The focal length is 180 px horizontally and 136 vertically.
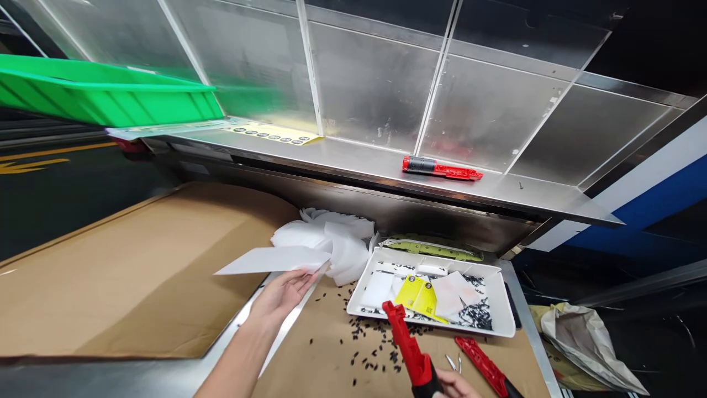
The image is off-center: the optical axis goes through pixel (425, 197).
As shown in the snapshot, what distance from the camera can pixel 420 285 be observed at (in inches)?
19.39

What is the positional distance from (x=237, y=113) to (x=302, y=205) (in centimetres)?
35.0

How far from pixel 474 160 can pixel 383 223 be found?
424 mm

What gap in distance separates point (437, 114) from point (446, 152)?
10.0cm

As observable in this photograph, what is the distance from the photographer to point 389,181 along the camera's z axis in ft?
0.999

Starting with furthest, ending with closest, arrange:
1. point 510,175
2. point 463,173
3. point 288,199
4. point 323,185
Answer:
1. point 288,199
2. point 323,185
3. point 510,175
4. point 463,173

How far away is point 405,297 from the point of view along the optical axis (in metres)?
0.460

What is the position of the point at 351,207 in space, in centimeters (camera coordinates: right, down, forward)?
(-24.7, 4.3, 59.8)

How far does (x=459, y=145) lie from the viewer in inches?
15.26

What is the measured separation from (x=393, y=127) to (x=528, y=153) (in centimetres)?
29.6

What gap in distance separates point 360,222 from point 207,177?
1.643 ft

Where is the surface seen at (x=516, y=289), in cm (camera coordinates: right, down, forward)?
(28.9, 38.8, 57.4)

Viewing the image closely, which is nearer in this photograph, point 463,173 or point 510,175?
point 463,173

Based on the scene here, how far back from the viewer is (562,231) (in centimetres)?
60.1

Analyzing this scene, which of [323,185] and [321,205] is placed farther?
[321,205]

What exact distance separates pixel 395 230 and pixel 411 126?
0.488m

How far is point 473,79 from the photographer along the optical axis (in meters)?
0.303

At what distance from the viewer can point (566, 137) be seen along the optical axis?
1.170 feet

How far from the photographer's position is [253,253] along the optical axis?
397mm

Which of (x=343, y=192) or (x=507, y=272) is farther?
(x=507, y=272)

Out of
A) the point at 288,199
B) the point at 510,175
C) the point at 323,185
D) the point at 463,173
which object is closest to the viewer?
the point at 463,173

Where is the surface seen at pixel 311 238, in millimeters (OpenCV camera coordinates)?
(-325, 153, 515)

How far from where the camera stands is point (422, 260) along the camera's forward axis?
53.5cm
